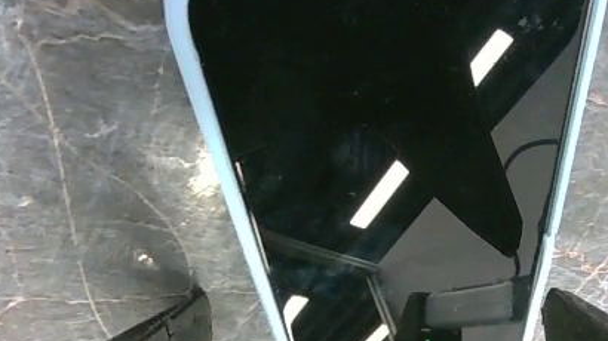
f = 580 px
The distance from the fingertips to the phone at (384, 42) is 71 mm.
